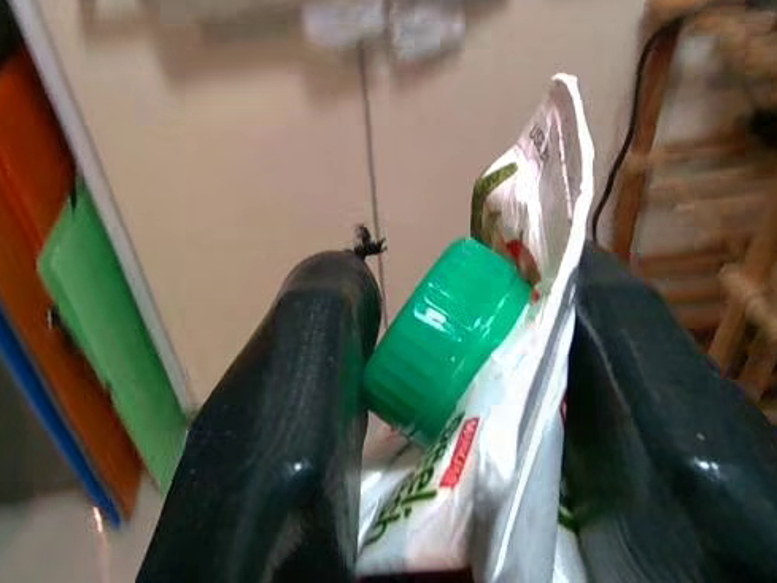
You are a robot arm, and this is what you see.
[request] Can you estimate how wide the green cap actually is, in millimeters? Format: JSON
[reply] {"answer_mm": 12}
[request] real length of the green cap, in millimeters? Format: JSON
[reply] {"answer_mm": 25}
[request] What is the distance between the camera and the snack packet, in millimeters? Format: JSON
[reply] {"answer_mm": 64}
